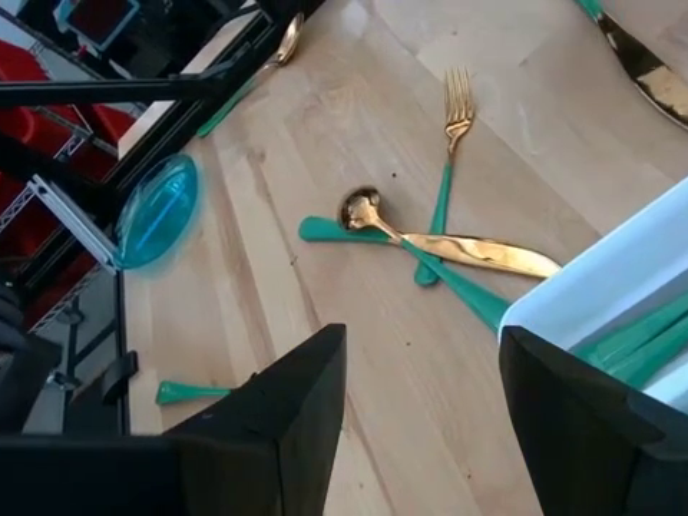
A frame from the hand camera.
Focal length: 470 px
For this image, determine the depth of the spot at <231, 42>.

Approximately 624 mm

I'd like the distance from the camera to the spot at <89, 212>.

Approximately 642 mm

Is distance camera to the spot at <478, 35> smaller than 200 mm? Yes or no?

No

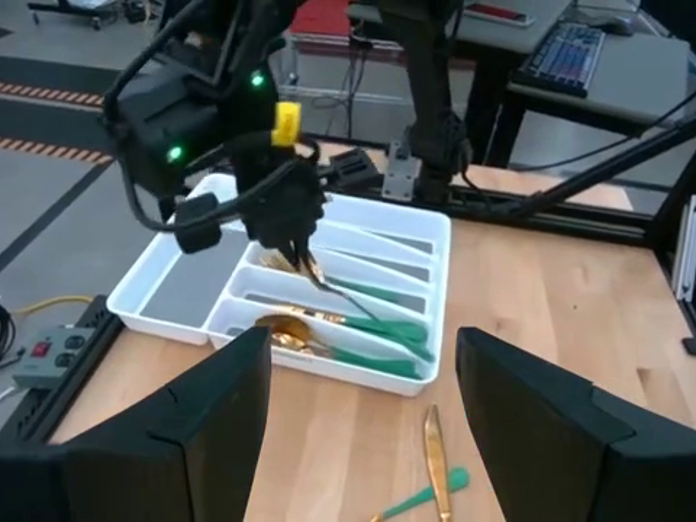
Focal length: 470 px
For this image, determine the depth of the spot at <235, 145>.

Approximately 355 mm

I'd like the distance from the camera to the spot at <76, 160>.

Approximately 2401 mm

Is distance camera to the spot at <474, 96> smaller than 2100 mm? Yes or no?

Yes

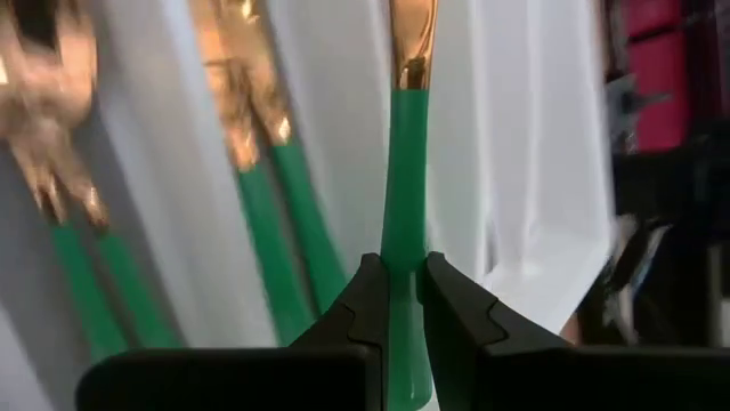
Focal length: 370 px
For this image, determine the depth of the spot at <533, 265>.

Approximately 231 mm

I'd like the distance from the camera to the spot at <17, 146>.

Approximately 80 mm

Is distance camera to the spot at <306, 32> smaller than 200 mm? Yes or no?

Yes

